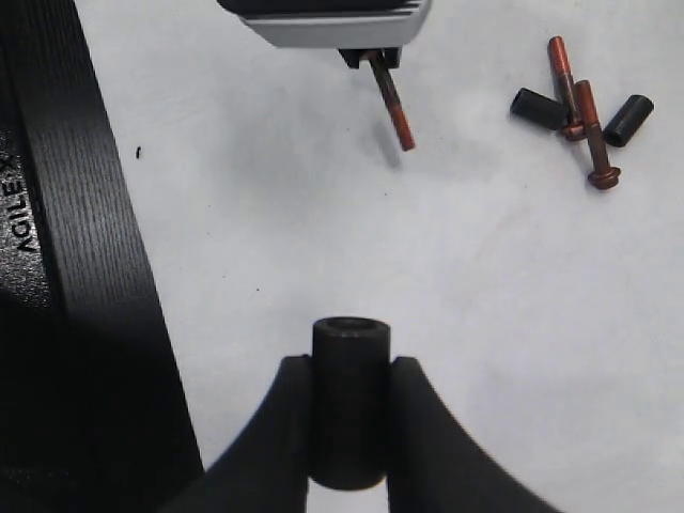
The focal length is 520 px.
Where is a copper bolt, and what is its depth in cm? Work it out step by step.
Pixel: (573, 133)
Opposite edges: (554, 38), (575, 140)
Apparent size = √((575 − 554)² + (140 − 38)²) = 104 px
Physical size ≈ 7.3 cm
Depth = focal length × physical size / apparent size = 520 × 7.3 / 104 = 36.5 cm
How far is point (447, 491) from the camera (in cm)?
6.9
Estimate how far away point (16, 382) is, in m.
0.332
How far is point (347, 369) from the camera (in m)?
0.105
